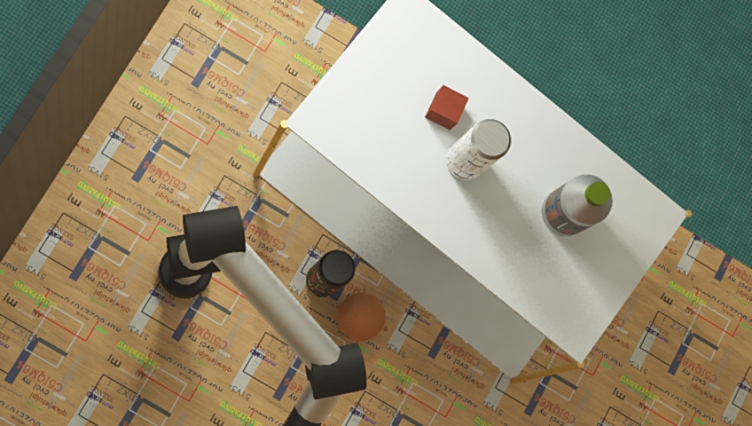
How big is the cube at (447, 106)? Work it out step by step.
True size ≈ 4.8 cm
Endpoints: (439, 123), (455, 90)
Size in pixels = √((455 − 439)² + (123 − 90)²) = 37 px
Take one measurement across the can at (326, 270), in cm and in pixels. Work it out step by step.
True size ≈ 5.1 cm
Endpoints: (317, 261), (342, 286)
Size in pixels = √((342 − 317)² + (286 − 261)²) = 35 px
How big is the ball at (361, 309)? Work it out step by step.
True size ≈ 7.1 cm
Endpoints: (361, 292), (361, 340)
Size in pixels = 340 − 292 = 48 px
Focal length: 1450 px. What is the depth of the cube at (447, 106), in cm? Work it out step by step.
Depth = focal length × true size ÷ size in pixels = 1450 × 4.8 ÷ 37 = 188.1 cm
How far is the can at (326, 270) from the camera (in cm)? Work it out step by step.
Depth = focal length × true size ÷ size in pixels = 1450 × 5.1 ÷ 35 = 211.3 cm
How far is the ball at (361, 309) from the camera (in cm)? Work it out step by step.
Depth = focal length × true size ÷ size in pixels = 1450 × 7.1 ÷ 48 = 214.5 cm
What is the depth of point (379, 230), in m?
2.229
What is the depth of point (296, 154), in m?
2.225
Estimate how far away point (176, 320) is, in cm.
214.8
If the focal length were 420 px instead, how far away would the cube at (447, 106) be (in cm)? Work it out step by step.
Depth = focal length × true size ÷ size in pixels = 420 × 4.8 ÷ 37 = 54.5 cm
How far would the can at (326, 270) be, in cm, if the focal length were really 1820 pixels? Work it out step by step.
Depth = focal length × true size ÷ size in pixels = 1820 × 5.1 ÷ 35 = 265.2 cm
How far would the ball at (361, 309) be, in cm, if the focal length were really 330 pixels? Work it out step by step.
Depth = focal length × true size ÷ size in pixels = 330 × 7.1 ÷ 48 = 48.8 cm
